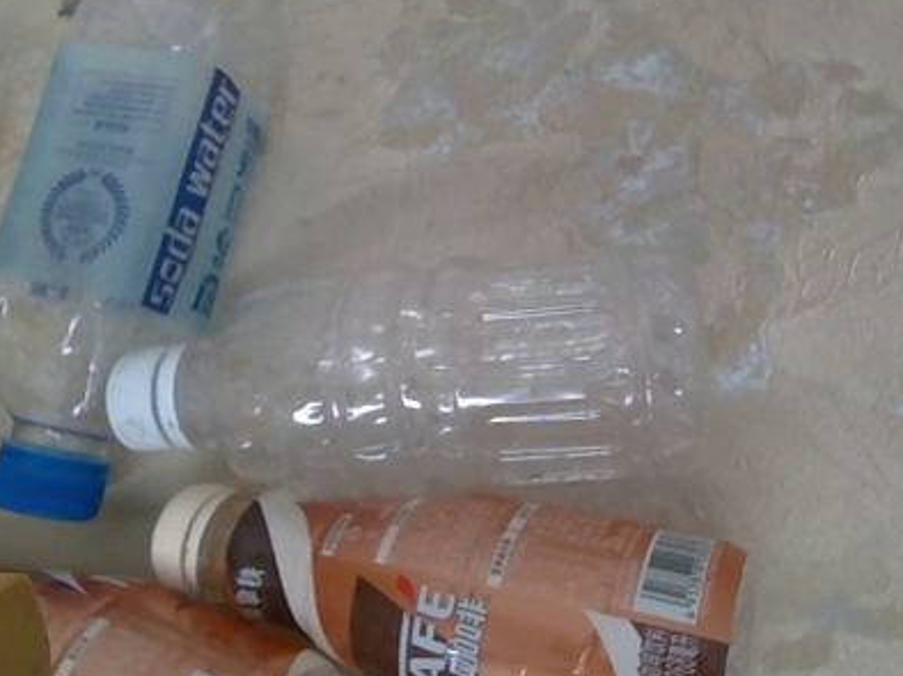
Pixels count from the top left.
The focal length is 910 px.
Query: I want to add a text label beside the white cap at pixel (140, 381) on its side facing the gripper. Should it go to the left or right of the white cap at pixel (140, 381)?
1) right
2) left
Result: 1
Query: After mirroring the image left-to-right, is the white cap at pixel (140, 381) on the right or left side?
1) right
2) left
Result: 1
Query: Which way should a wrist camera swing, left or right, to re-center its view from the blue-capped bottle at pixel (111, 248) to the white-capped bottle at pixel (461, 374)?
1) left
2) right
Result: 2
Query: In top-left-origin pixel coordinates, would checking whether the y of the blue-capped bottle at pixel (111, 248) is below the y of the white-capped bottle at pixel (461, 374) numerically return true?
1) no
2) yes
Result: 2
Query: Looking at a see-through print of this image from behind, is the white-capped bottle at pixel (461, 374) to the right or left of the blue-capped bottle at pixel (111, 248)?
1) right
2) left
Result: 2
